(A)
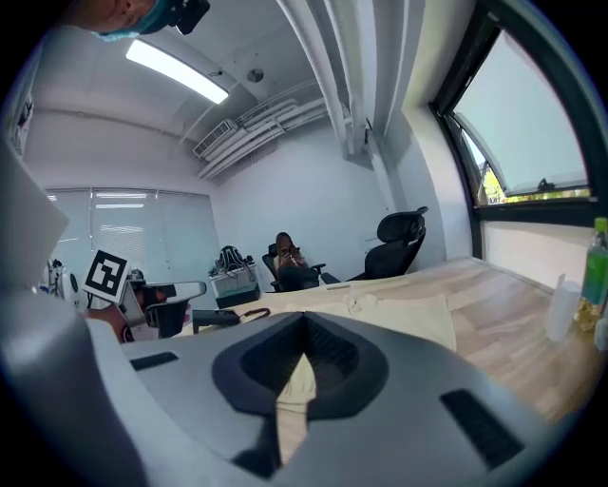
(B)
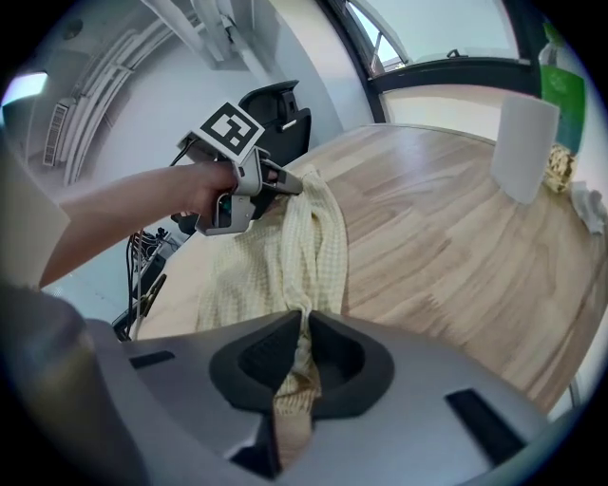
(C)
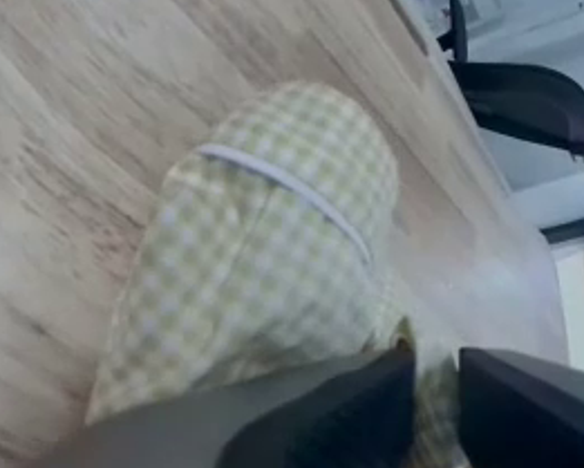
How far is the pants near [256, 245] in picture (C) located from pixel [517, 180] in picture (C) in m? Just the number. 1.07
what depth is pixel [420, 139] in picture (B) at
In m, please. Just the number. 0.21
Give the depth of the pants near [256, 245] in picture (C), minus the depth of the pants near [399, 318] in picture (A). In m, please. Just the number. -0.22
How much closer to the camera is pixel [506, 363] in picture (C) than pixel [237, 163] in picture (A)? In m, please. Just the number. 2.40
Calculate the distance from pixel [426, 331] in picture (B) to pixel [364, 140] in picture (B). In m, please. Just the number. 0.42
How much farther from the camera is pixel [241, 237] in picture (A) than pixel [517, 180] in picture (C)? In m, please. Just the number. 1.60
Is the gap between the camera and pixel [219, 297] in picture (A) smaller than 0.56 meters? No.
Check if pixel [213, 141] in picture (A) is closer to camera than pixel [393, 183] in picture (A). No.
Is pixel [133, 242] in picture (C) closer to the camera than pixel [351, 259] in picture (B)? Yes.
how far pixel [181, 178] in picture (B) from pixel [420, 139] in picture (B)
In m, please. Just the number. 0.41
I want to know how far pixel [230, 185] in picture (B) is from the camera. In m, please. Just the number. 0.16
